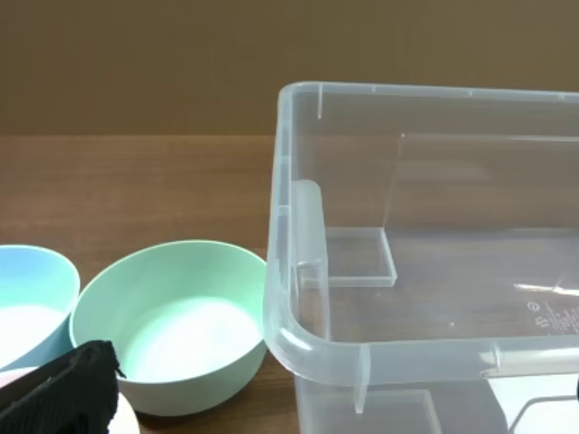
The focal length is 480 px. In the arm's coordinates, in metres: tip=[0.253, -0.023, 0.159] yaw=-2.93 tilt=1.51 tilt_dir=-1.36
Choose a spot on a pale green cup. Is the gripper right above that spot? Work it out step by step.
Pale green cup: at (169, 303)
Where the gripper would land: below the image
Error right in the image ≈ -0.115 m
Error up in the image ≈ 0.188 m
Image right, in the arm's axes = (cos(yaw), sin(yaw)) = (cos(-2.93), sin(-2.93)) = (-0.978, -0.210)
Image up, in the arm's axes = (-sin(yaw), cos(yaw)) = (0.210, -0.978)
Move = error right · image right + error up · image up = -0.115 · (-0.978, -0.210) + 0.188 · (0.210, -0.978) = (0.152, -0.160) m
New position = tip + move = (0.253, -0.023) + (0.152, -0.160) = (0.405, -0.183) m
Distance to move = √(0.152² + (-0.160)²) = 0.221 m
Lined up (within 0.02 m)? 0.221 ≥ 0.02, so no
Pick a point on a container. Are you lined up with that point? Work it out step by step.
Container: at (509, 225)
Where the gripper would land: below the image
Error right in the image ≈ 0.156 m
Error up in the image ≈ 0.304 m
Image right, in the arm's axes = (cos(yaw), sin(yaw)) = (cos(-2.93), sin(-2.93)) = (-0.978, -0.210)
Image up, in the arm's axes = (-sin(yaw), cos(yaw)) = (0.210, -0.978)
Move = error right · image right + error up · image up = 0.156 · (-0.978, -0.210) + 0.304 · (0.210, -0.978) = (-0.089, -0.330) m
New position = tip + move = (0.253, -0.023) + (-0.089, -0.330) = (0.164, -0.353) m
Distance to move = √((-0.089)² + (-0.330)²) = 0.342 m
Lined up (within 0.02 m)? 0.342 ≥ 0.02, so no
